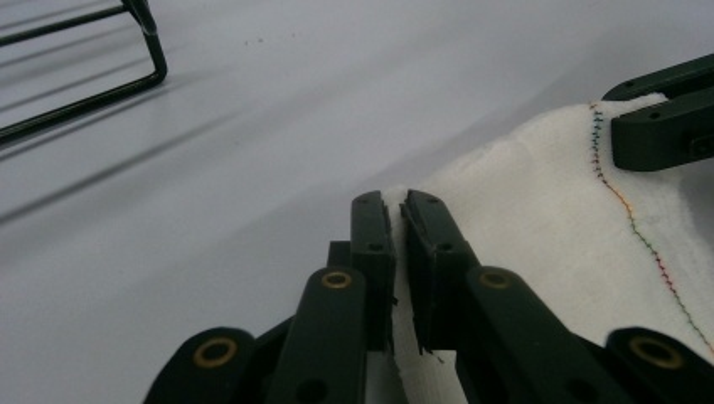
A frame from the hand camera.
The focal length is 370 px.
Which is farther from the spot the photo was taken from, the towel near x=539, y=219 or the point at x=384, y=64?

the point at x=384, y=64

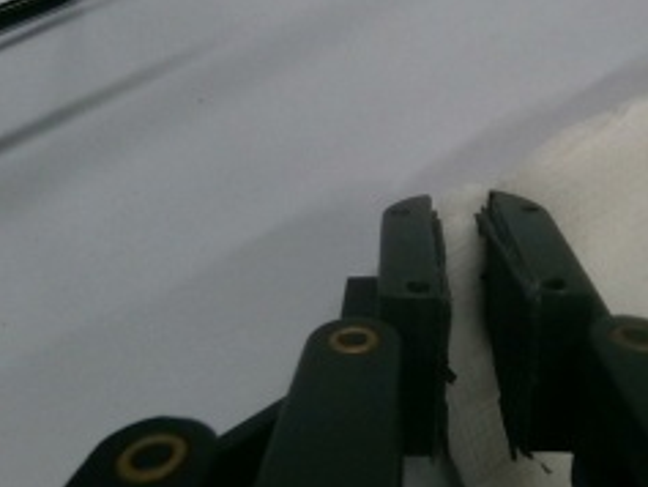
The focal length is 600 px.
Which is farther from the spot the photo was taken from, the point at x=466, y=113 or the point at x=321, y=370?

the point at x=466, y=113

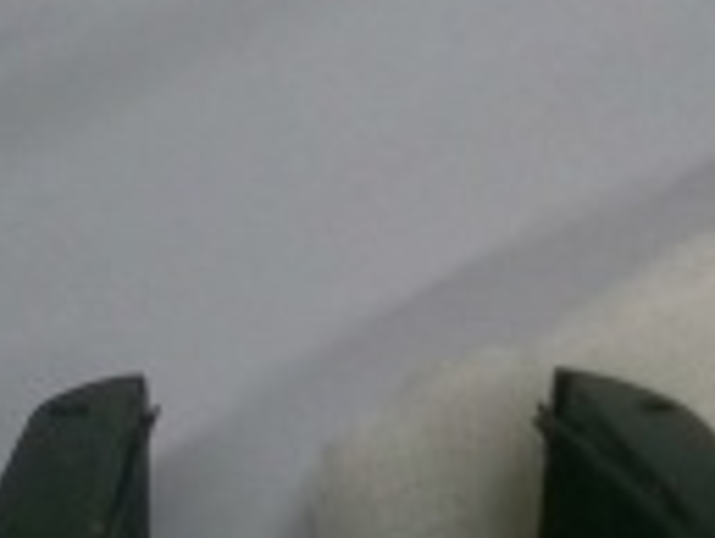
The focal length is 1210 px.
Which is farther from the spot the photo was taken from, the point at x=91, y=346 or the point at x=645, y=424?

the point at x=91, y=346

